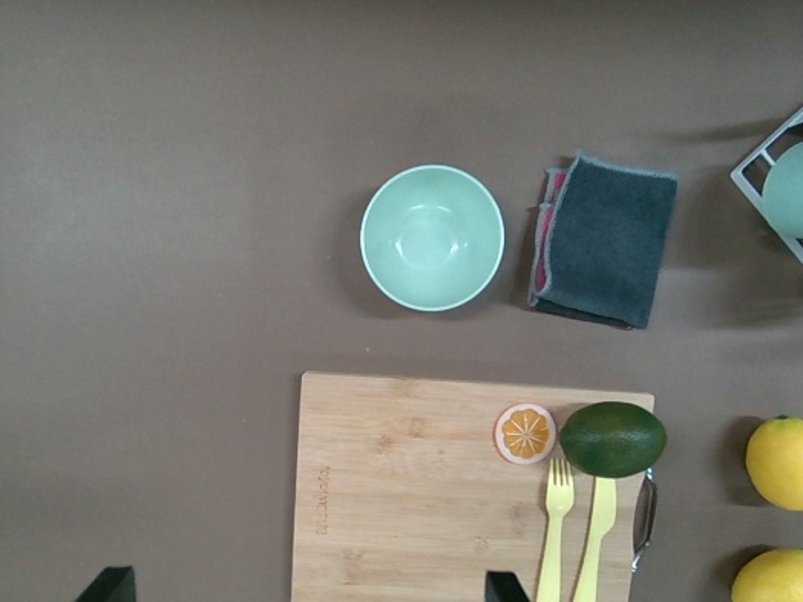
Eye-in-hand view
> Could a parallel gripper set to 5 centimeters close around the green avocado?
1) No
2) Yes
1
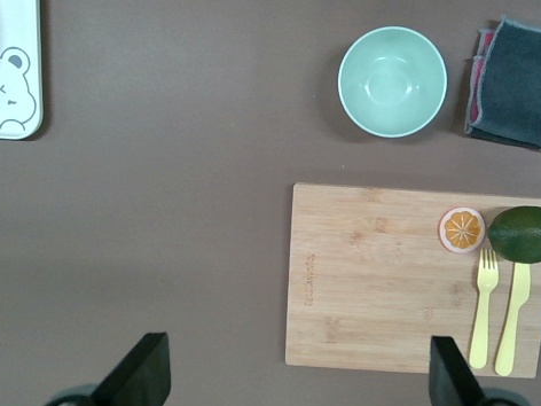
> Could a parallel gripper set to 8 centimeters close around the green bowl?
1) Yes
2) No
2
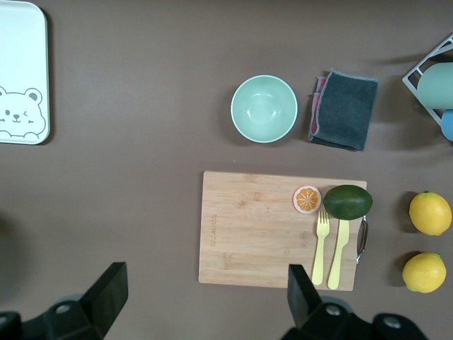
> Could a parallel gripper set to 5 centimeters close around the grey cloth?
1) No
2) Yes
1
